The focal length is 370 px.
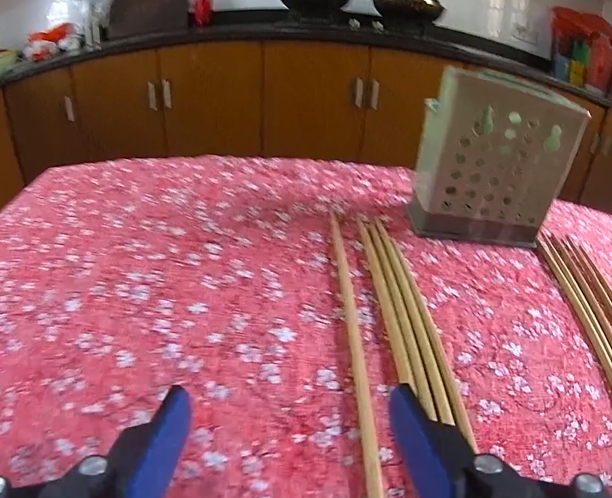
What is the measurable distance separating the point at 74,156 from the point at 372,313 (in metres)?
1.61

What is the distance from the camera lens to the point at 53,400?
0.512 ft

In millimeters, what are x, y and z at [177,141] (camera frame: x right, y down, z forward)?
(-502, -440, 1386)

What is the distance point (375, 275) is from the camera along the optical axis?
257 millimetres

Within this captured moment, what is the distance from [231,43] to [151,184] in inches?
41.88

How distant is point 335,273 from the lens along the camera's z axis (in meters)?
0.26

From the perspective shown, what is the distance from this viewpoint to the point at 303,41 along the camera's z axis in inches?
46.97

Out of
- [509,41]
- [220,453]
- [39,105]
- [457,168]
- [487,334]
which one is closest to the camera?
[220,453]

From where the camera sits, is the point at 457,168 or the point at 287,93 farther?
the point at 287,93

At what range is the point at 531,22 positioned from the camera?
154.0 cm

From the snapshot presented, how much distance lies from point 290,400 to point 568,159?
29.6cm

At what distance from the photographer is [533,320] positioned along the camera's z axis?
0.23m

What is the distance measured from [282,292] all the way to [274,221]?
89mm

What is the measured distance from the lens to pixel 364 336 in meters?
0.21

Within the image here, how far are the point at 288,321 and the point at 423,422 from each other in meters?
0.14

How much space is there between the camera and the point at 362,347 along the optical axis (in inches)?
7.85

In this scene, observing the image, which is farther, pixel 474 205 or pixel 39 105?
pixel 39 105

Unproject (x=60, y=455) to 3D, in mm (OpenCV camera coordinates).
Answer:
(-121, 96, 132)

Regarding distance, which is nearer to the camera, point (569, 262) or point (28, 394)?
point (28, 394)

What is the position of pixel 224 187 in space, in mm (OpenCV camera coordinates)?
(-80, -62, 361)

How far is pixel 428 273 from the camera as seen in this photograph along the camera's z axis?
271mm

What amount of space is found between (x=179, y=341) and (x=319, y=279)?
0.338 ft

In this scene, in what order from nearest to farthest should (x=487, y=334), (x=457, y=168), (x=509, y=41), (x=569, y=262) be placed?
(x=487, y=334)
(x=457, y=168)
(x=569, y=262)
(x=509, y=41)
